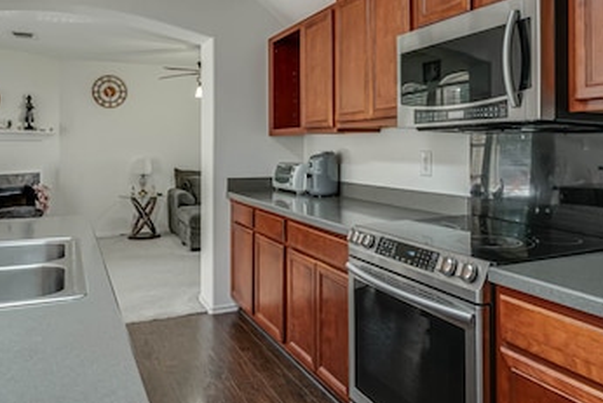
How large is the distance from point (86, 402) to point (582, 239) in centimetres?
168

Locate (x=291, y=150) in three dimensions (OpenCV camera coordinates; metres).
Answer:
(-0.07, -0.41, 4.20)

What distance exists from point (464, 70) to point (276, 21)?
2435 millimetres

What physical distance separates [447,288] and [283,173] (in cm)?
224

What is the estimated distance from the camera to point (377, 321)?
2.11m

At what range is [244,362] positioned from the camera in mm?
3224

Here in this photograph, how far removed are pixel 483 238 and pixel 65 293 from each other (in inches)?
55.0

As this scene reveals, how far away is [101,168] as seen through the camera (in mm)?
7277

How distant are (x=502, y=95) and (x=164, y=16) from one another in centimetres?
275

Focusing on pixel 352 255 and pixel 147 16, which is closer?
pixel 352 255

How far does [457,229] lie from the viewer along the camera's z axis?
2162 millimetres

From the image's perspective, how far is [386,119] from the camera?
2662 mm

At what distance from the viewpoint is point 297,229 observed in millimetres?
2895

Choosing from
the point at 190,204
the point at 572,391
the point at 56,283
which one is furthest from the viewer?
the point at 190,204

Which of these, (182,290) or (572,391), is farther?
(182,290)

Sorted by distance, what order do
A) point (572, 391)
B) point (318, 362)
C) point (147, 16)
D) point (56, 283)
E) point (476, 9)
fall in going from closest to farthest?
point (572, 391), point (56, 283), point (476, 9), point (318, 362), point (147, 16)

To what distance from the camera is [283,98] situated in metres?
3.98

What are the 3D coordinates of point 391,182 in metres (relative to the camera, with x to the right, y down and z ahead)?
(0.53, -0.12, 3.16)

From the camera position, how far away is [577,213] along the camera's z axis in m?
1.95

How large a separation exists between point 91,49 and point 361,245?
5341mm

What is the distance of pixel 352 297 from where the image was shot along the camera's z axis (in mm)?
2261

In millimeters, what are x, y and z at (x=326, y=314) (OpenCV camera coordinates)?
(121, 530, 2621)
